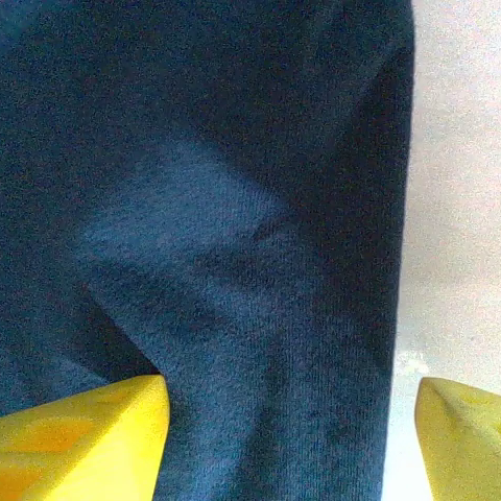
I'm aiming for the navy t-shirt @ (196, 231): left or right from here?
Left.
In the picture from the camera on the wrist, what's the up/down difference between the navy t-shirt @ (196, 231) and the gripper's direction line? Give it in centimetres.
Up 3 centimetres.
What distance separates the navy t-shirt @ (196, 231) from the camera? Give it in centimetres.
~10 centimetres.
